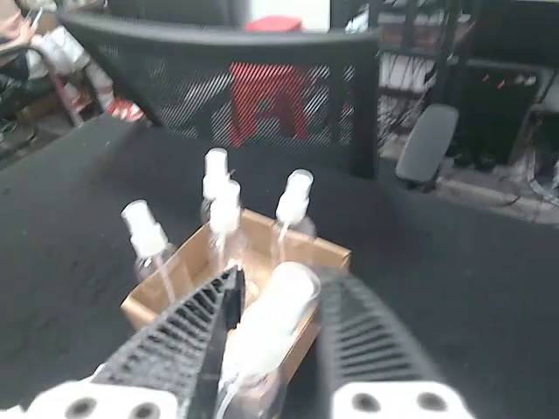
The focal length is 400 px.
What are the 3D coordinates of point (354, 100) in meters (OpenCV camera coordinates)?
(0.095, -0.124, 0.469)

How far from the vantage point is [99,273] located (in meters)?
0.44

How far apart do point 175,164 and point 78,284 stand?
0.709 ft

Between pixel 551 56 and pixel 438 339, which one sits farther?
pixel 551 56

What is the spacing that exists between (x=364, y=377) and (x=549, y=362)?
0.33 m

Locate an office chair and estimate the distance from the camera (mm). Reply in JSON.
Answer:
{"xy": [219, 52], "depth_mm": 464}

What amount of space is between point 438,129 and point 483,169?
2.615ft

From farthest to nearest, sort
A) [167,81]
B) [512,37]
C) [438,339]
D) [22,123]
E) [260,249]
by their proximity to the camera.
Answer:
[22,123], [512,37], [167,81], [260,249], [438,339]

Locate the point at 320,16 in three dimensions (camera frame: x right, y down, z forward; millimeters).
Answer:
(202, -818, 1718)

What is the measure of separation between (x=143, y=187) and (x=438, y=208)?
379 millimetres

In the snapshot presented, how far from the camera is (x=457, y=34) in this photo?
1.10 m

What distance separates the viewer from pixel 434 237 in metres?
0.42

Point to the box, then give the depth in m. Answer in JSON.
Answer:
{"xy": [327, 255], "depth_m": 0.365}

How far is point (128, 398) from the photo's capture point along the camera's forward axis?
0.07m

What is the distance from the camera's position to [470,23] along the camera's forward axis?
3.544 feet

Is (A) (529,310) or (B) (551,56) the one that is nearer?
(A) (529,310)

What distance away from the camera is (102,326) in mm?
391

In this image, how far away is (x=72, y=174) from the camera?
0.58 meters

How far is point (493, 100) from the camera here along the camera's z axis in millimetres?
1274
